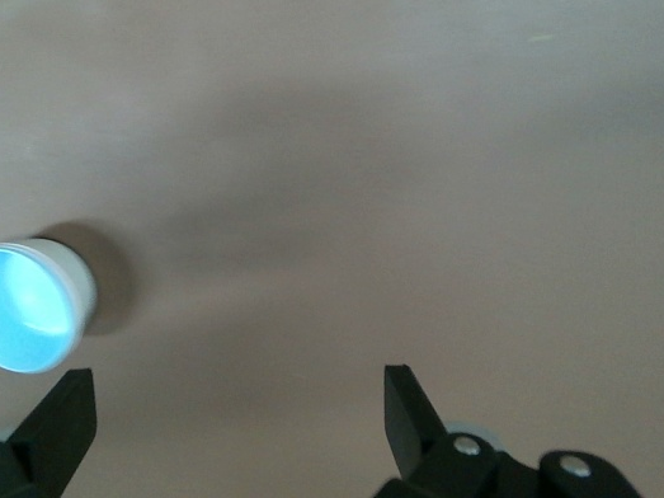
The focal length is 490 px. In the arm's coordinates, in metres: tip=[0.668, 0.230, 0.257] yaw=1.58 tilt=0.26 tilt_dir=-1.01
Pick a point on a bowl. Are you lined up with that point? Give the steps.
Bowl: at (14, 310)
Where the gripper would land: (325, 190)
Offset right in the image ≈ -0.296 m
Offset up in the image ≈ -0.125 m
Image right, in the arm's axes = (cos(yaw), sin(yaw)) = (cos(1.58), sin(1.58)) = (-0.009, 1.000)
Image up, in the arm's axes = (-sin(yaw), cos(yaw)) = (-1.000, -0.009)
Move = offset right · image right + offset up · image up = -0.296 · (-0.009, 1.000) + (-0.125) · (-1.000, -0.009) = (0.128, -0.295) m
Target = tip + move = (0.668, 0.230) + (0.128, -0.295) = (0.796, -0.065) m
Length of the move = √(0.128² + (-0.295)²) = 0.322 m
Lined up (within 0.02 m)? 0.322 ≥ 0.02, so no
